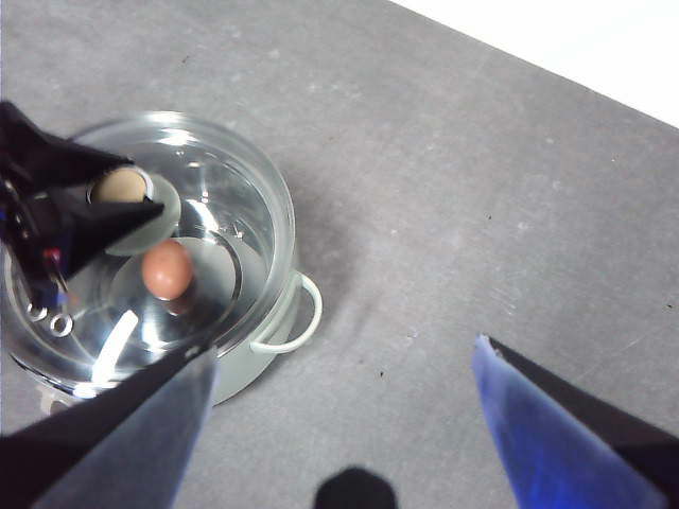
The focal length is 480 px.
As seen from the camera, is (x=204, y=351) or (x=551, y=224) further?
(x=551, y=224)

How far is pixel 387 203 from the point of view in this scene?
0.577 metres

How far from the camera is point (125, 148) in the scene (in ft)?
1.398

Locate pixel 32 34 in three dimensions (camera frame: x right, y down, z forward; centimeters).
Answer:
(-42.9, -29.8, 64.8)

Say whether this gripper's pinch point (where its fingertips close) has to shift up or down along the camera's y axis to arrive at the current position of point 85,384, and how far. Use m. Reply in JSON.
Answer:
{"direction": "down", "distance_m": 0.064}

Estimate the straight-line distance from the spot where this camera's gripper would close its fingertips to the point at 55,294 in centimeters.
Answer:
26.6

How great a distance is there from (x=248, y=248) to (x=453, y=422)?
0.267 m

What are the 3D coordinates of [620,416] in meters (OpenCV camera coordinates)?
(0.050, 0.030, 0.088)

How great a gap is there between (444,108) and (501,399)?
0.595m

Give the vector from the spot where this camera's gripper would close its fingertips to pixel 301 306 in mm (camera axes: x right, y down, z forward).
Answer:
(-49, 32, 374)

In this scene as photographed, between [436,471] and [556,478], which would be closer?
[556,478]

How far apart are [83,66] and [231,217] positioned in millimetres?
353

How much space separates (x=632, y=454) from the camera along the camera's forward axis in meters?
0.072

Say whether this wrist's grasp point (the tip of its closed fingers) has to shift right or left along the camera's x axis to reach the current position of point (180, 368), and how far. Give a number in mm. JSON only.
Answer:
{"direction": "left", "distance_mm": 36}

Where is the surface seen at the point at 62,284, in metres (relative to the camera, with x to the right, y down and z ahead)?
(-0.185, 0.021, 0.311)

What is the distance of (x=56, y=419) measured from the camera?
8.3cm

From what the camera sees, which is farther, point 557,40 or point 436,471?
point 557,40

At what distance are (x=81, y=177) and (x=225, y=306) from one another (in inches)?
7.19

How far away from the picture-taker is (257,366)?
41.7cm

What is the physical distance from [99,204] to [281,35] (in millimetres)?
468

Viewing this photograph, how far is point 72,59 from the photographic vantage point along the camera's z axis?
0.633m

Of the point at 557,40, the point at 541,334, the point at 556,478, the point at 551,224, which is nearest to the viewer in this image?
the point at 556,478

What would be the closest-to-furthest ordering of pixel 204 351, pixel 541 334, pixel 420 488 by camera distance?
pixel 204 351 < pixel 420 488 < pixel 541 334

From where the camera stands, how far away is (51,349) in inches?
13.64

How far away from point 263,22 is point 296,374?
0.513m

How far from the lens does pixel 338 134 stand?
618 millimetres

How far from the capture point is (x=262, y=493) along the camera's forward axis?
42.7 cm
